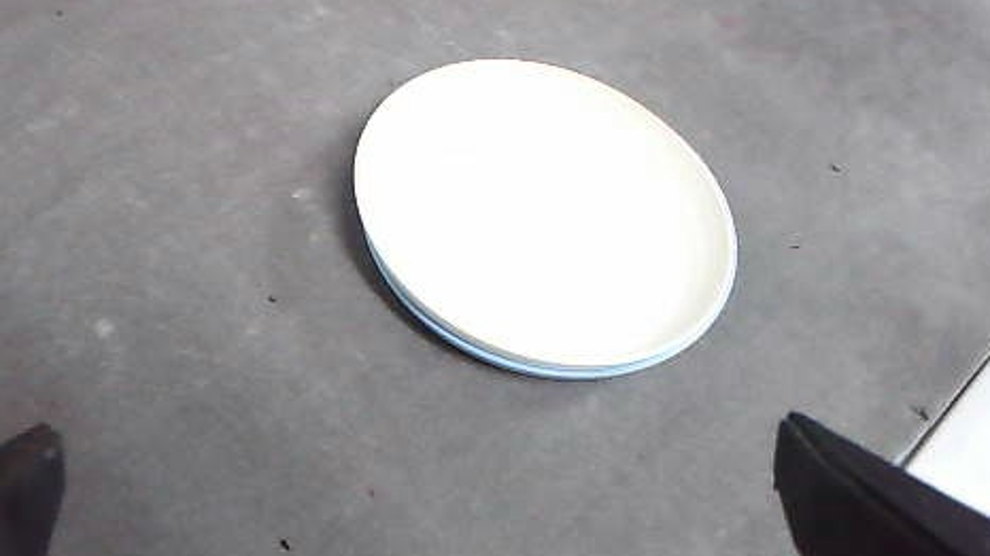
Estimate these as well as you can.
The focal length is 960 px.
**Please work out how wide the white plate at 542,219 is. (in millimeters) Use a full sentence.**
The estimated width of the white plate at 542,219 is 204 mm.

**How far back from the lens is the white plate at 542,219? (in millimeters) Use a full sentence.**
Seen from the camera, the white plate at 542,219 lies at a depth of 524 mm.

